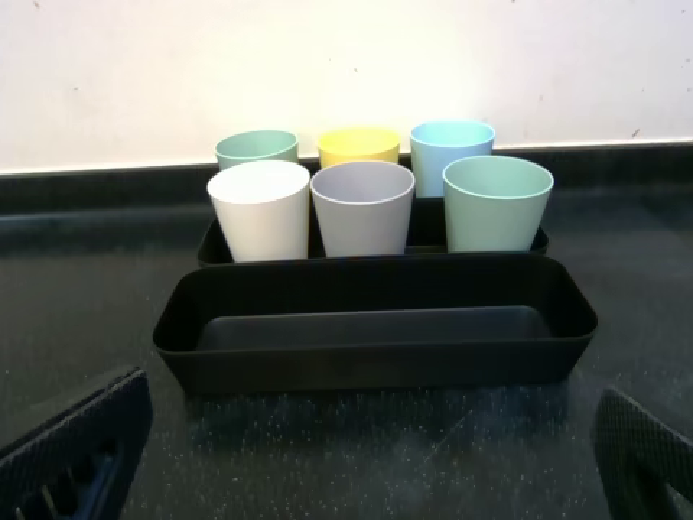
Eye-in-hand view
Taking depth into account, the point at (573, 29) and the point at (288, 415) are 0.405 m apart.
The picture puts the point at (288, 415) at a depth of 0.273 m.
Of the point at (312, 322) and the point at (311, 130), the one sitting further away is the point at (311, 130).
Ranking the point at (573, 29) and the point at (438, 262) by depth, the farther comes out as the point at (573, 29).
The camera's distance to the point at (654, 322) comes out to 0.320 m.
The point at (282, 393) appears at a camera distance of 0.286 m.
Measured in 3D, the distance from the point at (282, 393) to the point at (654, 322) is 0.258 m.
